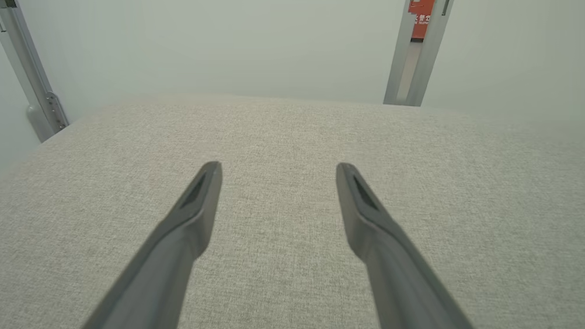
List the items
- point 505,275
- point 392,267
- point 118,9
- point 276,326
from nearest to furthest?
point 392,267
point 276,326
point 505,275
point 118,9

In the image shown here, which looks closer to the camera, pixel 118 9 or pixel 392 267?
pixel 392 267

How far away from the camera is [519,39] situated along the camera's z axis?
0.653m

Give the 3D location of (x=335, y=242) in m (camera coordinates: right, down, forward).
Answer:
(0.034, 0.060, 0.226)

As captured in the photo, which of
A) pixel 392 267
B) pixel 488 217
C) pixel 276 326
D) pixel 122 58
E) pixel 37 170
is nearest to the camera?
pixel 392 267

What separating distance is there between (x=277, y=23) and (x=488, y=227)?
60.5cm

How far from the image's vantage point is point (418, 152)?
1.081 feet

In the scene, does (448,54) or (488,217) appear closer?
(488,217)

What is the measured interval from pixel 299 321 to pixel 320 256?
0.159 feet

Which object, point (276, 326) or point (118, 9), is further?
point (118, 9)

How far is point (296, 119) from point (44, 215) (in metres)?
0.298

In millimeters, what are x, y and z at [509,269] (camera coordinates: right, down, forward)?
(157, 76, 213)

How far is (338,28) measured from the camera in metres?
0.665

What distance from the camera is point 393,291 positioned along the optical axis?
0.067 metres

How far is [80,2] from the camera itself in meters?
0.650

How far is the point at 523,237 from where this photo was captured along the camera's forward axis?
23.6 cm

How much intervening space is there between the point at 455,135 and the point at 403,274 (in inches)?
13.87

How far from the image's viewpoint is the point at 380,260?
7.3 centimetres

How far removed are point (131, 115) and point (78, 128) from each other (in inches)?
2.88

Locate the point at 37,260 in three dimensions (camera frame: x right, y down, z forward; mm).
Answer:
(-198, 75, 203)

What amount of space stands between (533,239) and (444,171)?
93 mm

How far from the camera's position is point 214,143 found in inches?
13.03

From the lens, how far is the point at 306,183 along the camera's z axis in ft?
0.910
